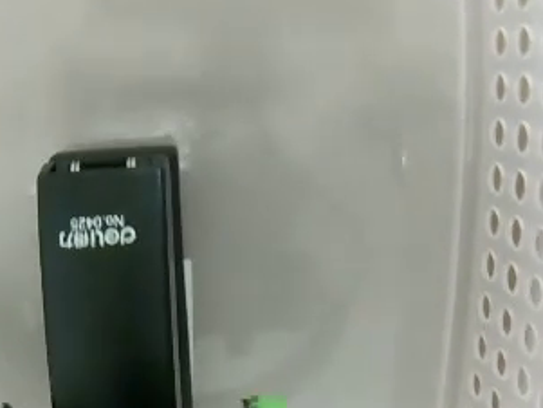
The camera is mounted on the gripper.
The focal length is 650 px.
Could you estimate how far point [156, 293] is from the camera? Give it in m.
About 0.13 m
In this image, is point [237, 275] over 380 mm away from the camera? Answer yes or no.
No
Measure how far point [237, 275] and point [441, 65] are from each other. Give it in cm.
About 8 cm
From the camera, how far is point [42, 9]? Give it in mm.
About 156 mm
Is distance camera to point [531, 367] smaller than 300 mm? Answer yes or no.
Yes
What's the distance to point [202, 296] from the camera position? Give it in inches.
About 7 in
